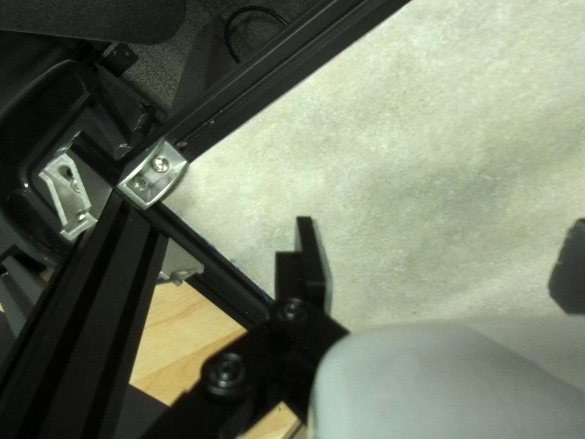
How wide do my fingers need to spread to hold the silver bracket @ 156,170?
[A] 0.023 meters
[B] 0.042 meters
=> A
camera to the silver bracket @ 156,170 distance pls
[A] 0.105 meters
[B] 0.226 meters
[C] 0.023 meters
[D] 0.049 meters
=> B
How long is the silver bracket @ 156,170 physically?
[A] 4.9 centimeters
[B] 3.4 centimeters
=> B
